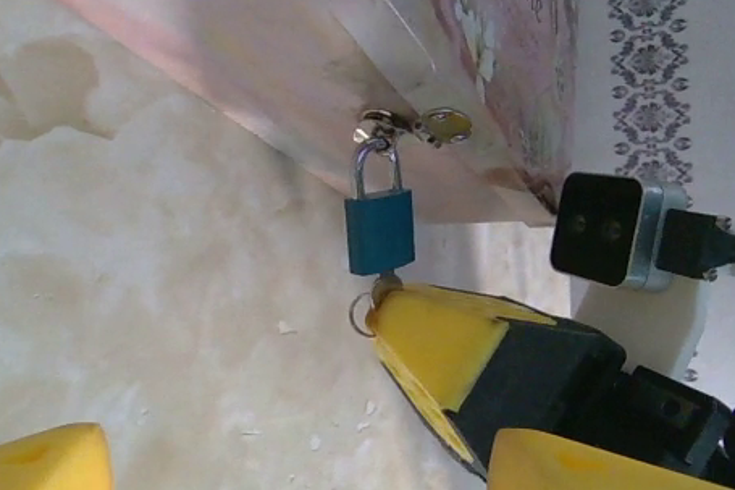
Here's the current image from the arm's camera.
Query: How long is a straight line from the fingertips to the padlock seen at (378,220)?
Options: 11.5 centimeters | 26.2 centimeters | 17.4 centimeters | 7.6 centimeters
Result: 11.5 centimeters
